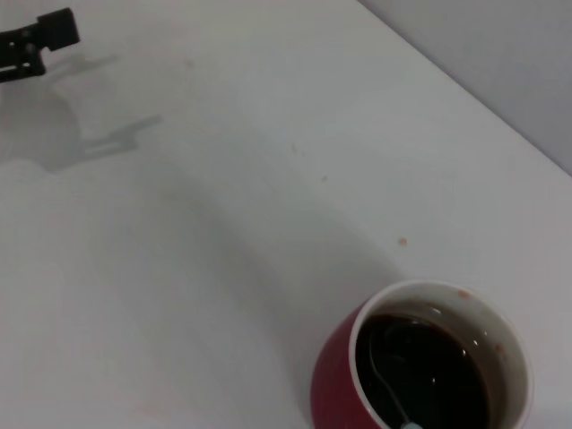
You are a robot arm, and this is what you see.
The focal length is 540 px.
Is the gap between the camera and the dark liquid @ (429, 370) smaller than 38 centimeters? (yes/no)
yes

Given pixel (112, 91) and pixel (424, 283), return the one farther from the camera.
pixel (112, 91)

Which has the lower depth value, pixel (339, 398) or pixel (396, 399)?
pixel (339, 398)

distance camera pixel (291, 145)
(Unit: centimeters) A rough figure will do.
39 centimeters

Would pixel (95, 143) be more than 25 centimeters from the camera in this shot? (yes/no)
yes

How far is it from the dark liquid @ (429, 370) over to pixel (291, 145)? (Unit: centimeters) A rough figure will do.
18 centimeters

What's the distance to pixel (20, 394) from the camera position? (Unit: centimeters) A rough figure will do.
28 centimeters

